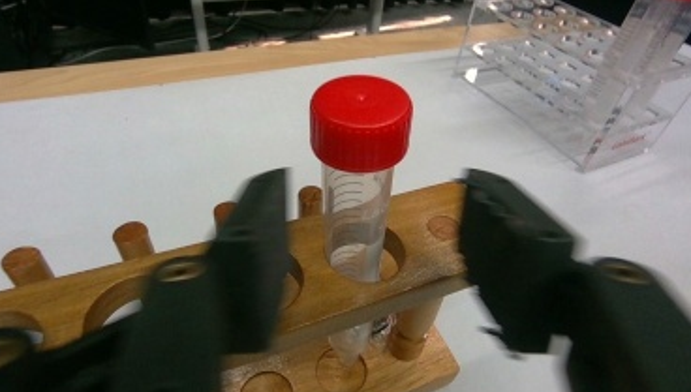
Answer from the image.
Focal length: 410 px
> How much further from the lens than pixel column 626, row 214 is pixel column 154, row 32?
1568 mm
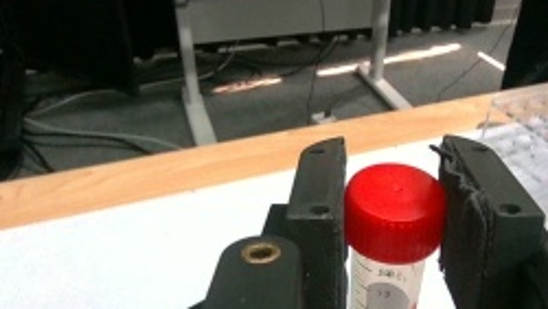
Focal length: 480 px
> How much further from the lens than pixel column 367, row 277 is pixel column 18, row 255?
271 mm
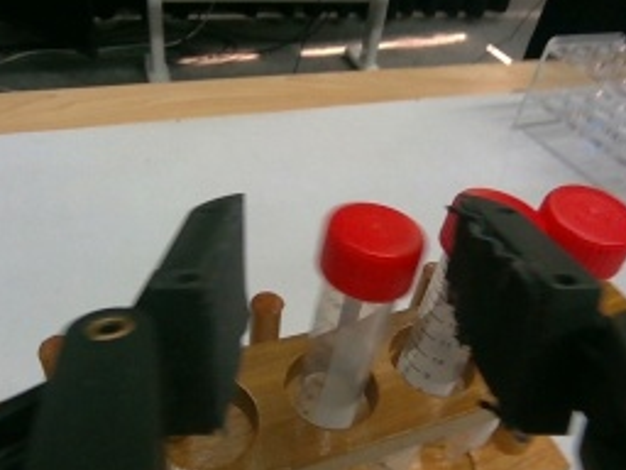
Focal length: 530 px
> How much further from the lens than pixel column 218, row 130 is pixel column 492, row 84?
167 mm
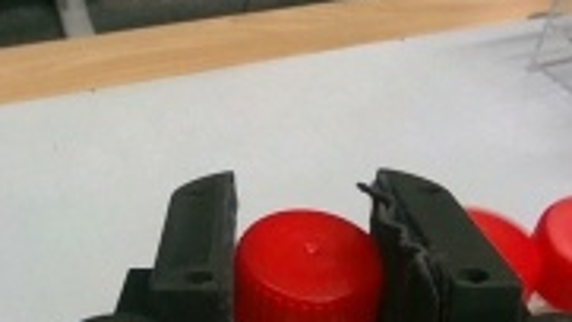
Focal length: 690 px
> How much further from the lens than pixel column 77, row 310 is pixel column 156, row 99?
119 mm
